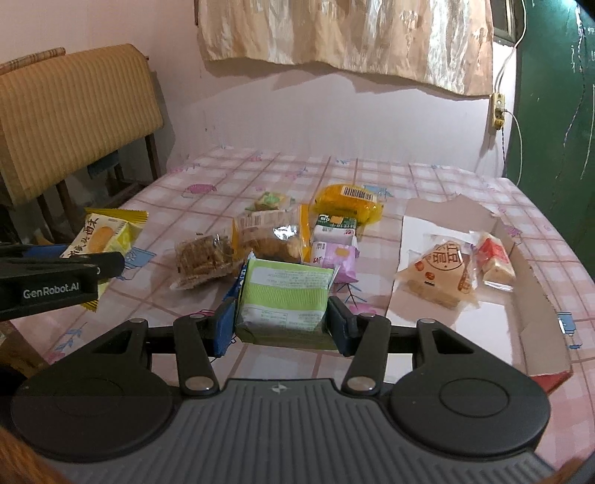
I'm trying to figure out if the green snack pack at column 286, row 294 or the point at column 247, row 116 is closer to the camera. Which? The green snack pack at column 286, row 294
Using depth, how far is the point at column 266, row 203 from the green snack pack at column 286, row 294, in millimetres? Around 308 millimetres
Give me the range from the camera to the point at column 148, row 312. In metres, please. Around 0.267 metres
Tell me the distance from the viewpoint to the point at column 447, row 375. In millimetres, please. Around 52 millimetres
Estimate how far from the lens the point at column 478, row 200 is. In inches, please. Around 18.3 inches
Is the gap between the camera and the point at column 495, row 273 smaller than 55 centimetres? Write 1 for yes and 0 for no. 1
